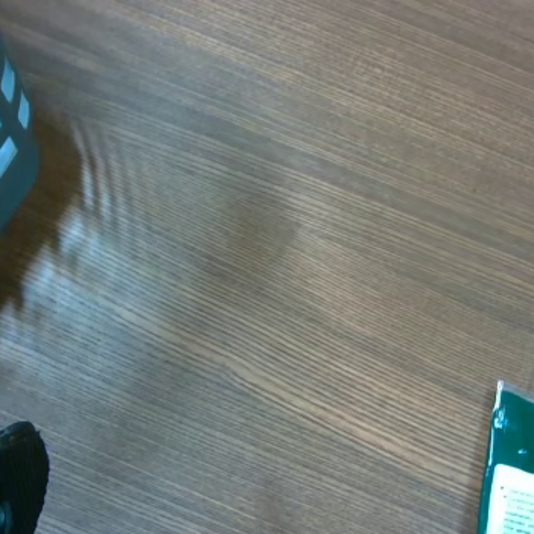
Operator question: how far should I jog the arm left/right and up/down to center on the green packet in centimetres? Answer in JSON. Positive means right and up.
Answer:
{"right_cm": 11.5, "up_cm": -15.7}
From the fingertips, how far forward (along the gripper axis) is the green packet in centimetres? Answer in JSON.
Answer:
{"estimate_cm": 10.3}
